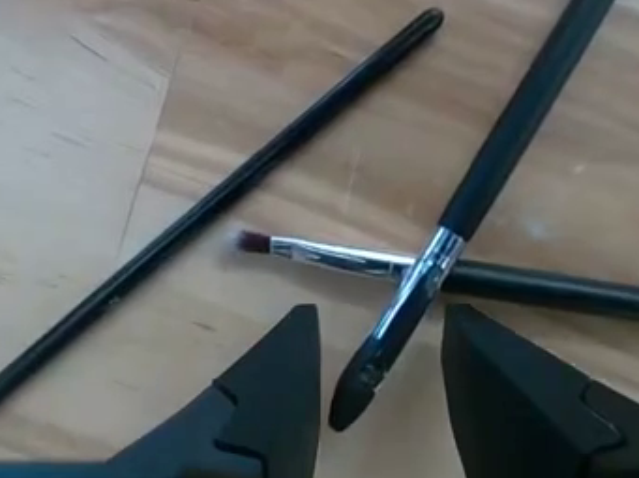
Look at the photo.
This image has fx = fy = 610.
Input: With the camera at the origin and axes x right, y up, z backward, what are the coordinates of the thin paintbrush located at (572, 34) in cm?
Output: (4.2, 3.2, -10.5)
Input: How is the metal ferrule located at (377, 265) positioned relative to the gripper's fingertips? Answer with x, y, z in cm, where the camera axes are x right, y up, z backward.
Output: (-0.2, 1.1, -0.2)
